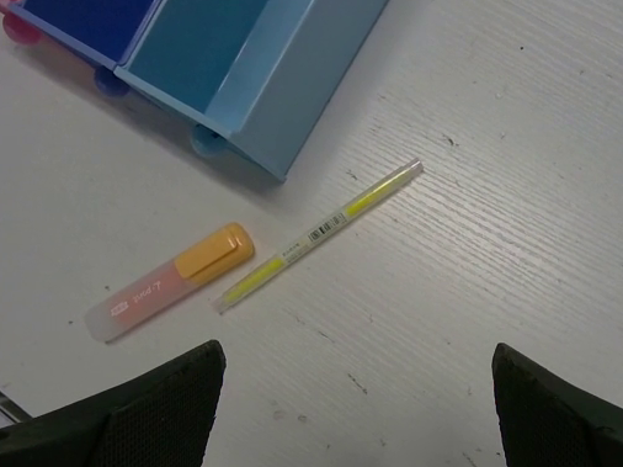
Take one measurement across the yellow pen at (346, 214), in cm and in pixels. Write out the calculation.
Real size ≈ 15.3 cm
Opposite edges: (216, 306), (420, 162)
Size in pixels = √((420 - 216)² + (306 - 162)²) = 250 px
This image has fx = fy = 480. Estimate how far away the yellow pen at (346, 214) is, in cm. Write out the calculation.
Depth = focal length × real size / size in pixels = 480 × 15.3 / 250 = 29.4 cm
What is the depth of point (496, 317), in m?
0.275
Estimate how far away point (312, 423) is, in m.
0.288
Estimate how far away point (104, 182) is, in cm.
32.0
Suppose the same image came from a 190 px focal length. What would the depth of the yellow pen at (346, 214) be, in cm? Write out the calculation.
Depth = focal length × real size / size in pixels = 190 × 15.3 / 250 = 11.6 cm
